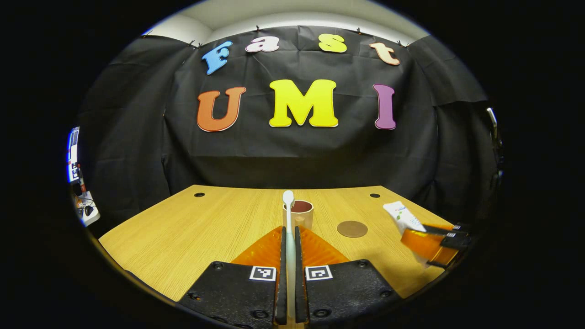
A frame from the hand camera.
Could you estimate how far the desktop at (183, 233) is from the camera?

0.278 m.

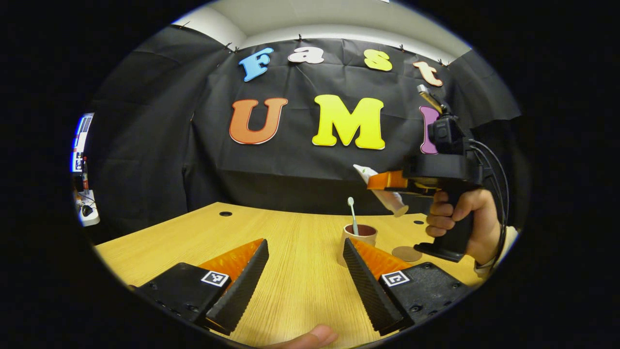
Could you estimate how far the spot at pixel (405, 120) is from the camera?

0.635 m.

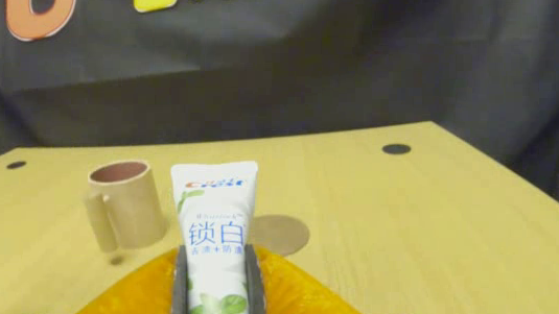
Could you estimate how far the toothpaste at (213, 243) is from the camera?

0.132 m.

